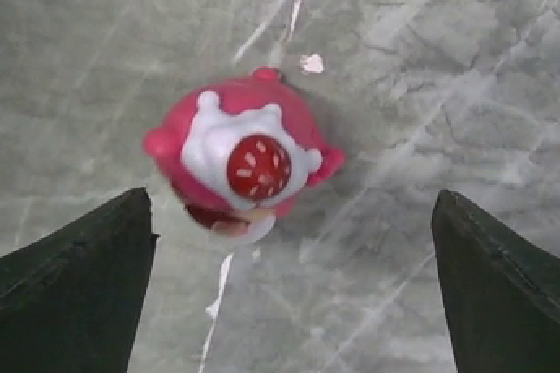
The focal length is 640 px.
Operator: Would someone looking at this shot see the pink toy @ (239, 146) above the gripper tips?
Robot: yes
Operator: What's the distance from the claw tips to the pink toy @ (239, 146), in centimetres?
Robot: 2.8 centimetres
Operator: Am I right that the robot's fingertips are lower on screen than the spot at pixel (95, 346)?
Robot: no
